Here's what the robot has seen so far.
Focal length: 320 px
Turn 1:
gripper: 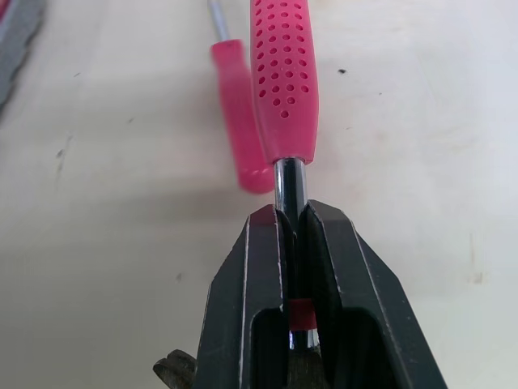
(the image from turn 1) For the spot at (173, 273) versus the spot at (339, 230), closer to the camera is the spot at (339, 230).
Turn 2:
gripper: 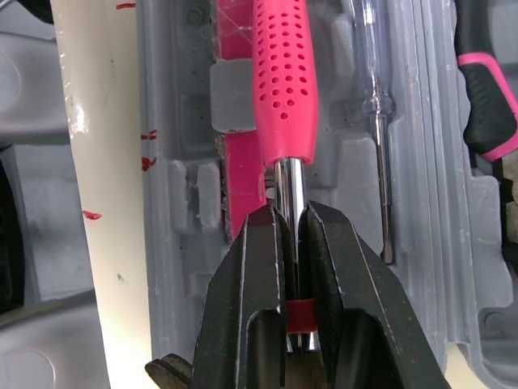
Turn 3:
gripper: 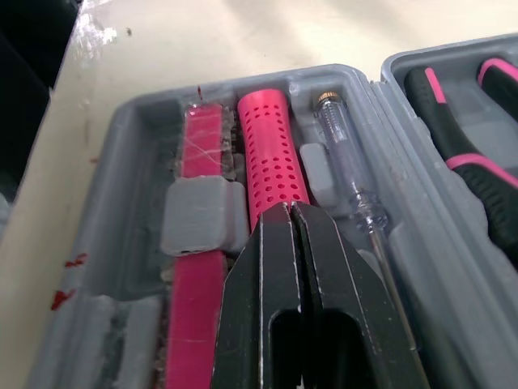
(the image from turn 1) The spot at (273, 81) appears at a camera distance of 102 mm.
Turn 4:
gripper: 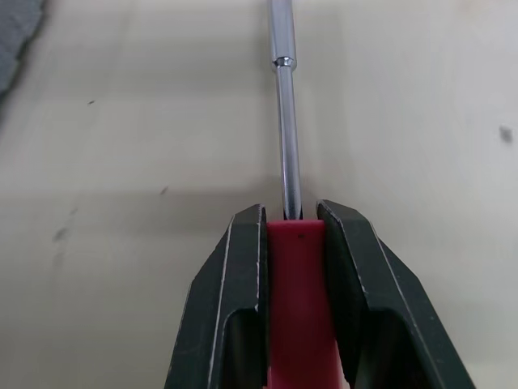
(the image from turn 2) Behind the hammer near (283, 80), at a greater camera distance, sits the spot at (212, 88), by 31 mm.
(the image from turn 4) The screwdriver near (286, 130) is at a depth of 102 mm.
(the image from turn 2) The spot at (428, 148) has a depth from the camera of 115 mm.
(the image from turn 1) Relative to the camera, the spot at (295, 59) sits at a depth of 105 mm.
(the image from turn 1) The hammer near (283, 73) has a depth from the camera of 102 mm.
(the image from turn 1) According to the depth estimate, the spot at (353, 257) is 65 mm from the camera.
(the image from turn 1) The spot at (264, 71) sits 104 mm from the camera.
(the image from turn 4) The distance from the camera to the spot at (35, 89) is 118 mm.
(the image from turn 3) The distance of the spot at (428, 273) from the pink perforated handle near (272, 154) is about 64 mm.
